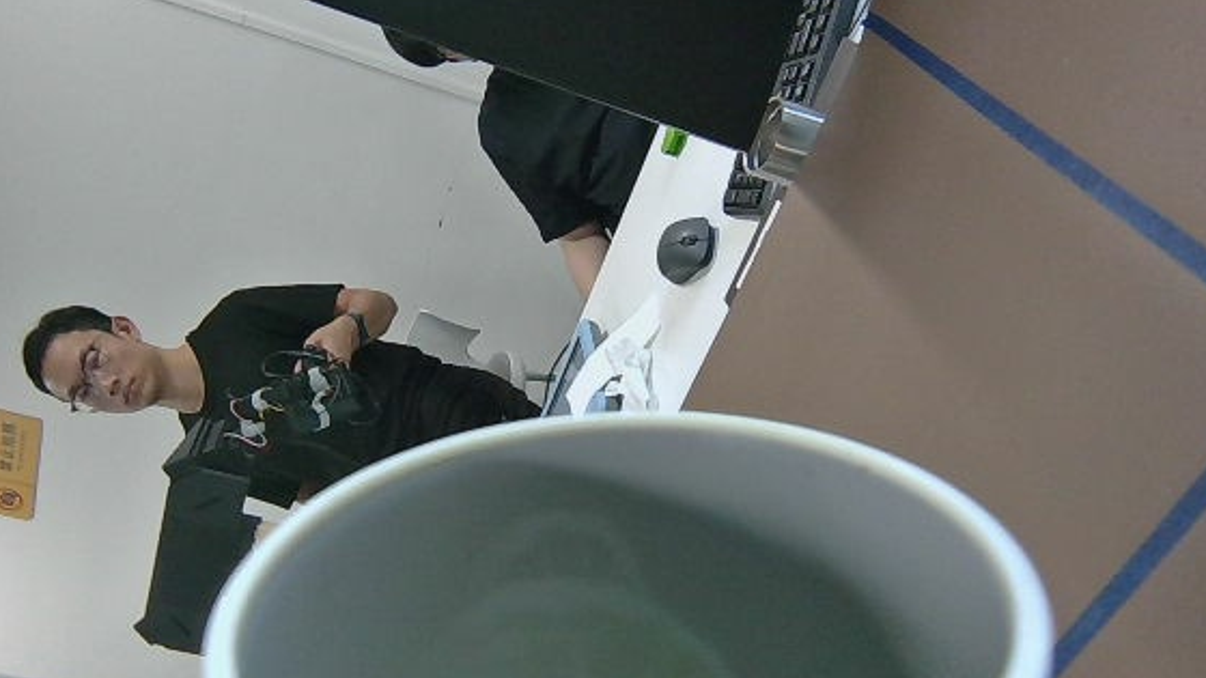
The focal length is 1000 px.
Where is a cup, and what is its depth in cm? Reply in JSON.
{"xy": [610, 655], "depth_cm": 14.2}
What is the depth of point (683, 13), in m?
0.674
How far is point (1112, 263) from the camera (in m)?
0.398
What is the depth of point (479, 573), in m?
0.137
